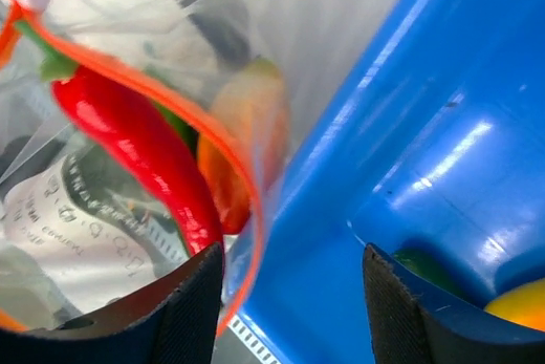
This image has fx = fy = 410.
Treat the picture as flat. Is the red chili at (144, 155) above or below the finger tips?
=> Above.
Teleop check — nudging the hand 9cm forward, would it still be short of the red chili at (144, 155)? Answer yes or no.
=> No.
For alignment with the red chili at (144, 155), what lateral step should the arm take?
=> Left: 5.6cm.
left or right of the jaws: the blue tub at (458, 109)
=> Right.
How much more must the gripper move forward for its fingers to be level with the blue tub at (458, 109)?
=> 14.2cm.
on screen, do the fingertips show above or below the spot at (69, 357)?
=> Above.
